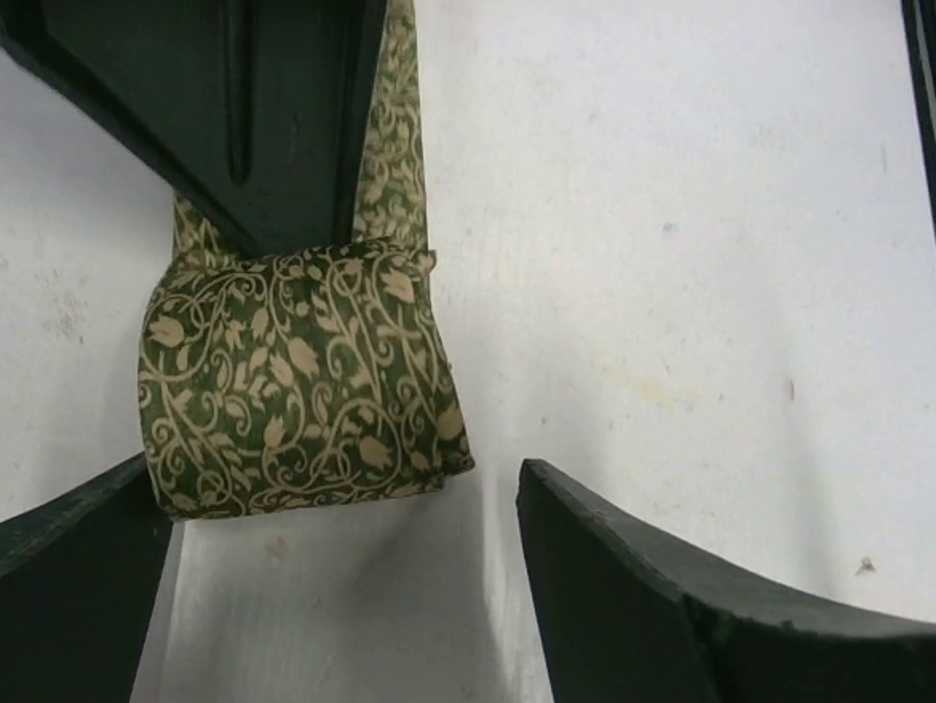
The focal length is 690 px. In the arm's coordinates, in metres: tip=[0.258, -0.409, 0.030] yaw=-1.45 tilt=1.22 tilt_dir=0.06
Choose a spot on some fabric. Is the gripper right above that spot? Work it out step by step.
Fabric: at (297, 387)
Going straight down, the gripper lands at: (343, 470)
Offset right in the picture ≈ -0.012 m
Offset up in the picture ≈ 0.008 m
Picture right, in the arm's axes = (cos(yaw), sin(yaw)) = (cos(-1.45), sin(-1.45)) = (0.121, -0.993)
Picture up, in the arm's axes = (-sin(yaw), cos(yaw)) = (0.993, 0.121)
Move = offset right × picture right + offset up × picture up = -0.012 × (0.121, -0.993) + 0.008 × (0.993, 0.121) = (0.006, 0.013) m
New position = tip + move = (0.258, -0.409) + (0.006, 0.013) = (0.264, -0.396) m
Length of the move = √(0.006² + 0.013²) = 0.014 m
Lined up (within 0.02 m)? 0.014 < 0.02, so yes
